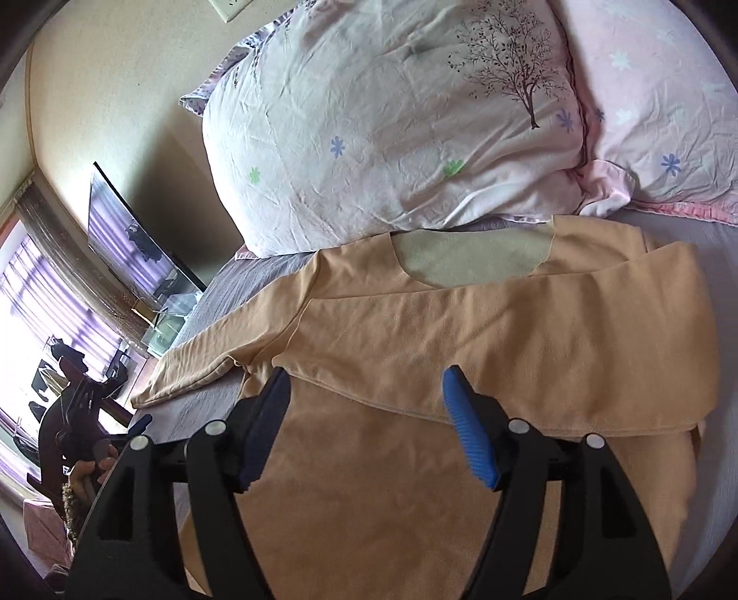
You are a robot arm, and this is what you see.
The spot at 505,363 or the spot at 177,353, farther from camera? the spot at 177,353
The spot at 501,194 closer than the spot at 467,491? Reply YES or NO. NO
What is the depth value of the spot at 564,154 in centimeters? approx. 20.1 centimeters
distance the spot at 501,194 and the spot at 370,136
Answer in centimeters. approx. 13.5 centimeters
